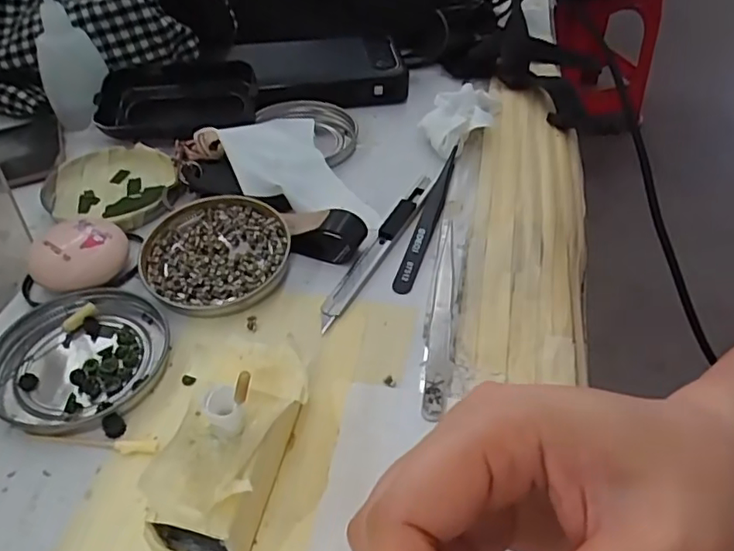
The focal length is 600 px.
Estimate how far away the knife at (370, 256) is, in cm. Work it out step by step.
Edge pixels: (430, 179), (321, 326)
Actual size across the view ≈ 10.3 cm
Size in pixels = √((430 − 321)² + (326 − 179)²) = 183 px
Depth = focal length × actual size / size in pixels = 600 × 10.3 / 183 = 33.8 cm
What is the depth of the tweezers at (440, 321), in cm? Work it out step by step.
Edge pixels: (447, 219), (433, 421)
Actual size across the view ≈ 10.3 cm
Size in pixels = √((447 − 433)² + (421 − 219)²) = 202 px
Depth = focal length × actual size / size in pixels = 600 × 10.3 / 202 = 30.6 cm
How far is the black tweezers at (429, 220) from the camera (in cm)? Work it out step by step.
Edge pixels: (457, 145), (399, 294)
Actual size across the view ≈ 9.5 cm
Size in pixels = √((457 − 399)² + (294 − 145)²) = 160 px
Depth = focal length × actual size / size in pixels = 600 × 9.5 / 160 = 35.6 cm
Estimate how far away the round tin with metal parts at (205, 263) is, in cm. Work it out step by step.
Edge pixels: (138, 257), (289, 257)
Actual size across the view ≈ 8.2 cm
Size in pixels = 289 − 138 = 151 px
Depth = focal length × actual size / size in pixels = 600 × 8.2 / 151 = 32.6 cm
